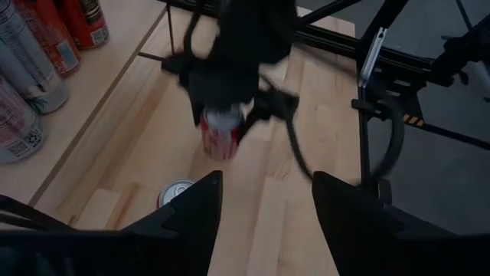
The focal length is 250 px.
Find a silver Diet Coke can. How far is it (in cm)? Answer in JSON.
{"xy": [21, 126], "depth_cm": 24.6}
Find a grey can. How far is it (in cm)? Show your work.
Pixel: (176, 185)
Opposite edges: (157, 201), (189, 178)
Size in the image = sqrt((189 - 157)^2 + (201 - 178)^2) = 39 px
Physical size: about 4.6 cm
Distance = focal length * physical size / size in the image = 250 * 4.6 / 39 = 29.5 cm
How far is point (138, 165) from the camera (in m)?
0.441
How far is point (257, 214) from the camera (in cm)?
43.3
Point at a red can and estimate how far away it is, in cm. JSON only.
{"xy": [222, 123], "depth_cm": 33.0}
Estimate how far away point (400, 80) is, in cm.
72.3
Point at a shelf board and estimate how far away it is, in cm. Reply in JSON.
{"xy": [133, 15], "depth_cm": 42.7}
